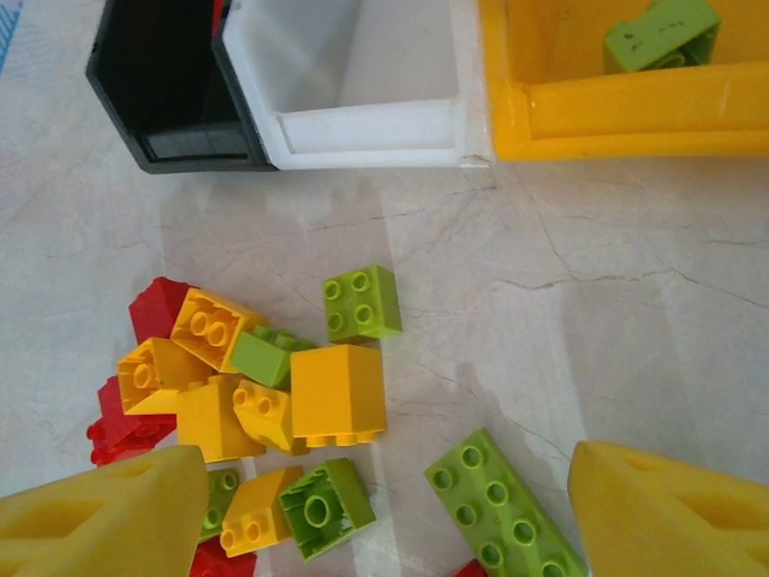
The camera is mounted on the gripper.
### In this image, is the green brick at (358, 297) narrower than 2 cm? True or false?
False

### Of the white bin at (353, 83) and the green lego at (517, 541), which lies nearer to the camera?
The green lego

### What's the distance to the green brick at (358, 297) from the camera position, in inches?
8.8 in

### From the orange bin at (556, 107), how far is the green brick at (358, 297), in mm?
115 mm

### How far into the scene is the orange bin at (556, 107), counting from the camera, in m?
0.169 m

